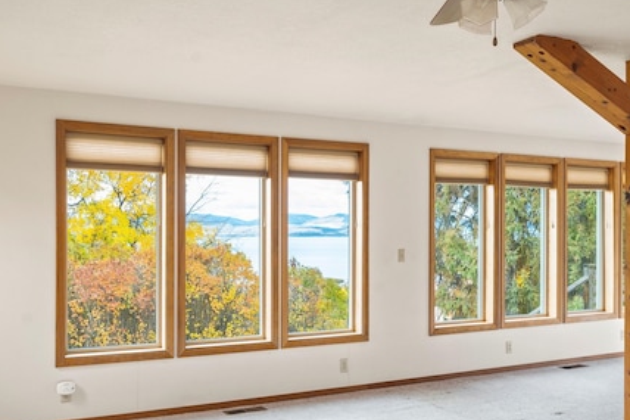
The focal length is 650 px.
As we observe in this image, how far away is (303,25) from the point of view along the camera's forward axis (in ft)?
11.0

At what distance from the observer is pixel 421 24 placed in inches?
135

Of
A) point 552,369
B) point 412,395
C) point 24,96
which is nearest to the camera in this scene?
point 24,96

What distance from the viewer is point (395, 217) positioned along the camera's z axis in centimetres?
609

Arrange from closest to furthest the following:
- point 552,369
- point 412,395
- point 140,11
point 140,11, point 412,395, point 552,369

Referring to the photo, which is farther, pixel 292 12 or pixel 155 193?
pixel 155 193

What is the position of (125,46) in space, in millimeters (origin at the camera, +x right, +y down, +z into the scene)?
(-1061, -914, 3608)

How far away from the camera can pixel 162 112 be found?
4996 millimetres

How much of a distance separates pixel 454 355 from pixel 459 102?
252 cm

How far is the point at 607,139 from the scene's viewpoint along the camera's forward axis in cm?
731

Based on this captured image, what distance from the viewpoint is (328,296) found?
582 centimetres

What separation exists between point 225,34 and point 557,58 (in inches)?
71.5

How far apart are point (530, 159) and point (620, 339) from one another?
2447 millimetres

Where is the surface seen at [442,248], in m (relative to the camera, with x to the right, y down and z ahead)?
(1.26, 0.39, 6.51)

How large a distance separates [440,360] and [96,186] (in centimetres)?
361

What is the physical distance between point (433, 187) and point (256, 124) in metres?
1.93

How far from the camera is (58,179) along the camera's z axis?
4.57 metres

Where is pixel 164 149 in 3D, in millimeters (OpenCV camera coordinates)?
(-1183, -472, 5022)

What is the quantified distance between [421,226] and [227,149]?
6.85ft

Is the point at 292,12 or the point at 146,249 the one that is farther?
the point at 146,249

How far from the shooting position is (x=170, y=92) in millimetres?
4709

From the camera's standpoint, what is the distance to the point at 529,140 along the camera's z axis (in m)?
6.97
